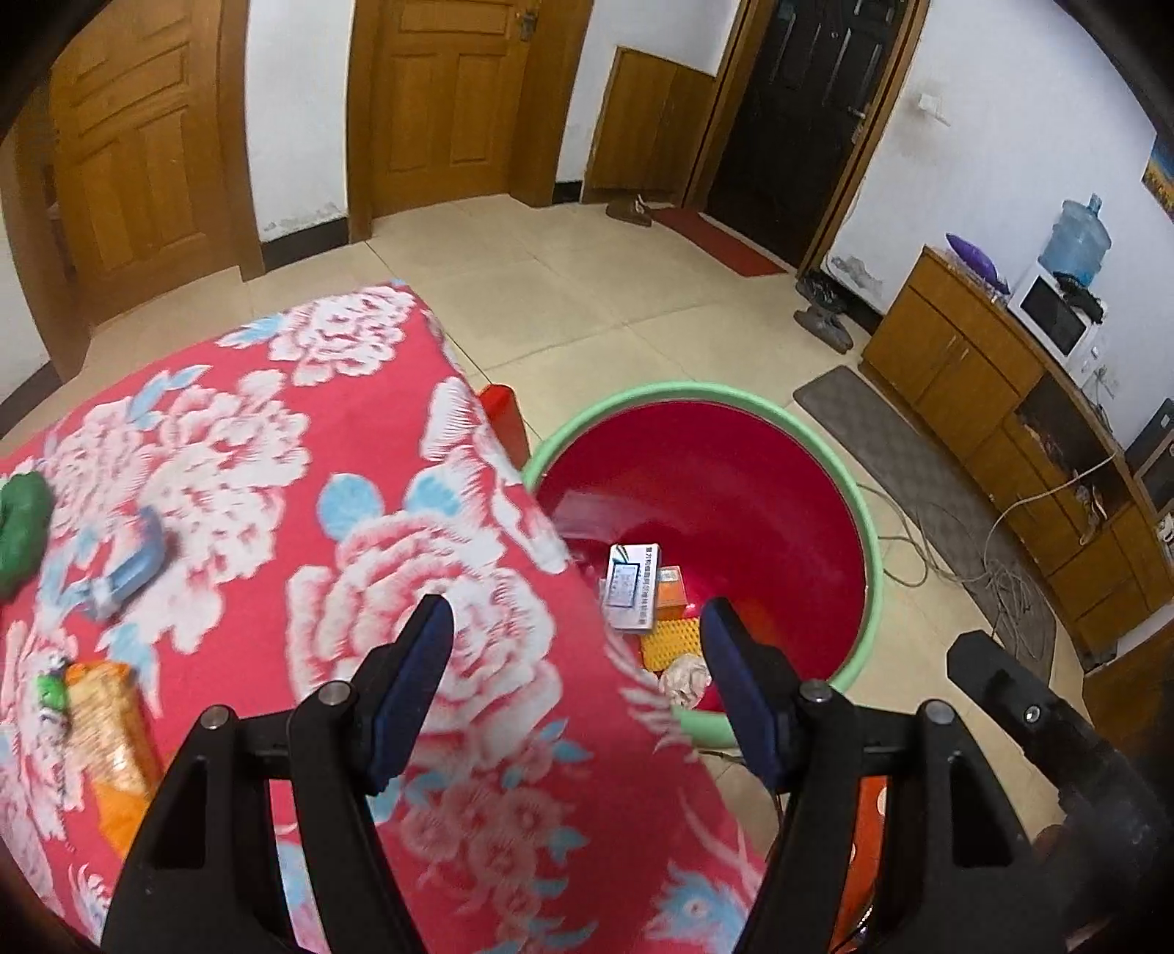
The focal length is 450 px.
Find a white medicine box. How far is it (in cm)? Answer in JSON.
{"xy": [632, 585], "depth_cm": 43.2}
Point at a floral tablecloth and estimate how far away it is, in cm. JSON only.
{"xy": [257, 455], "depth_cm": 19.9}
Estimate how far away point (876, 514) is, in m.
1.044
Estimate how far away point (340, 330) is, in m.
0.269
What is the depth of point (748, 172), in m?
1.970
